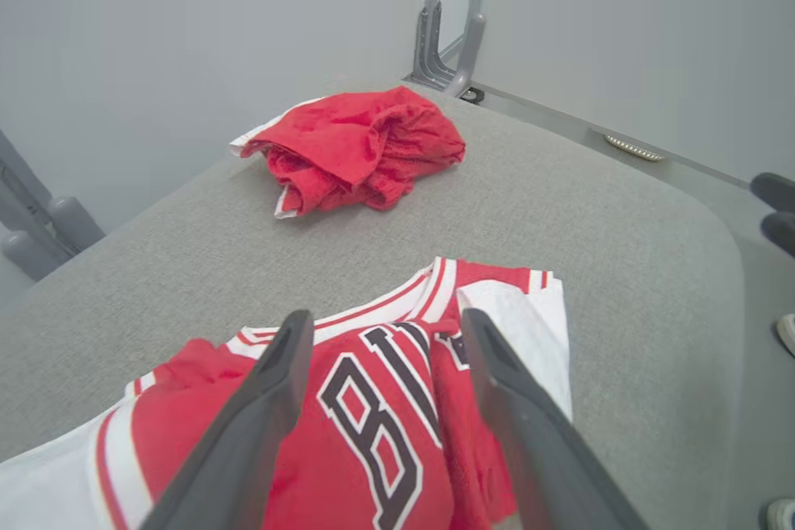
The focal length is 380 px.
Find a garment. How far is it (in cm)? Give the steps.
Pixel: (349, 146)
Edges: (283, 190), (435, 105)
Size in the image = √((435 - 283)² + (190 - 105)²) = 174 px
Real size ≈ 14.4 cm
Depth = focal length · real size / size in the image = 380 · 14.4 / 174 = 31.4 cm
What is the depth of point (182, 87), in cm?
56.6
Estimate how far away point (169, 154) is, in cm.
59.9
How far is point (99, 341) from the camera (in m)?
0.237
